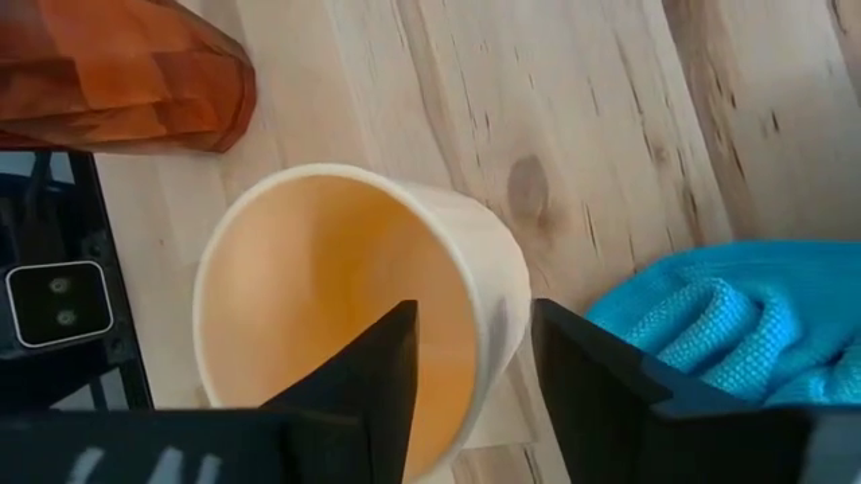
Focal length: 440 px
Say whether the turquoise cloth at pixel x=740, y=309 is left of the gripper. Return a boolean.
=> False
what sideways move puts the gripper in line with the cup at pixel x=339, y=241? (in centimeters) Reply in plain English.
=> Seen from the wrist camera, the cup at pixel x=339, y=241 is offset from the fingertips by 4.3 centimeters to the left.
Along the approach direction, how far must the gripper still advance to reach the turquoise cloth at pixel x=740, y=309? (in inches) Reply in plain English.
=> Ignoring sideways offset, the turquoise cloth at pixel x=740, y=309 is ahead of the fingertips along the gripper's axis by 0.9 inches.
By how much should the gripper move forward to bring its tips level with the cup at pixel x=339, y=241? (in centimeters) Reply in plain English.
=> The approach depth from the fingertips to the cup at pixel x=339, y=241 is about 3.6 centimeters.
